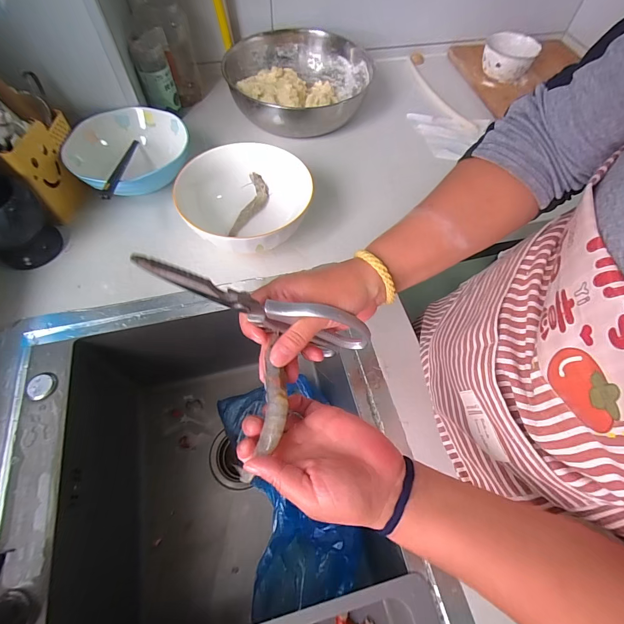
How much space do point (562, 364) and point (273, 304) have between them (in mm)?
199

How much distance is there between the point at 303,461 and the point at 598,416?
0.625 ft

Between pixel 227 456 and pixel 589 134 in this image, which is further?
pixel 227 456

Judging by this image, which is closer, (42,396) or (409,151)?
(42,396)

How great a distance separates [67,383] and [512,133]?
0.582 metres

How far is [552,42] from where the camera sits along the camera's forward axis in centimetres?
94.0

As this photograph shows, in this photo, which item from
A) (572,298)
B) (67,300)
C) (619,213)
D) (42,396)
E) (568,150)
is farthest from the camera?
(67,300)

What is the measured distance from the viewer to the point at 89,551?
19.27 inches

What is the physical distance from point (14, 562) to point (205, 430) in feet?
0.981

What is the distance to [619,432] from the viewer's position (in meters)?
0.184

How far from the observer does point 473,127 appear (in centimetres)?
72.9

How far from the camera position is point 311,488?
0.243 metres

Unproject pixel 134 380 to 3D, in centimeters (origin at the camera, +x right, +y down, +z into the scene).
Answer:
(-32.3, 12.5, 62.5)

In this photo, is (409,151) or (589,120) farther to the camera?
(409,151)

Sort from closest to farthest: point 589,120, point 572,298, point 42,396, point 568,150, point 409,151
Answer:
point 572,298 → point 589,120 → point 568,150 → point 42,396 → point 409,151

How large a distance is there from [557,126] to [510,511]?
0.969 ft

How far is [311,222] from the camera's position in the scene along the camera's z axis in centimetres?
61.0

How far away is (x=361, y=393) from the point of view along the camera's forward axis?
17.85 inches

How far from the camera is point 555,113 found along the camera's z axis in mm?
270

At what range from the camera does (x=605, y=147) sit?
0.833ft

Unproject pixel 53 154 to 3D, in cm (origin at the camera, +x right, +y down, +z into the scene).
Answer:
(-41.0, -25.0, 54.4)

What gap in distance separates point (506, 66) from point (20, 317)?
1.059 m

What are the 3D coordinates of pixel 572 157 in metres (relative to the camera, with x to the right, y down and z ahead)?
(0.210, -0.125, 0.277)
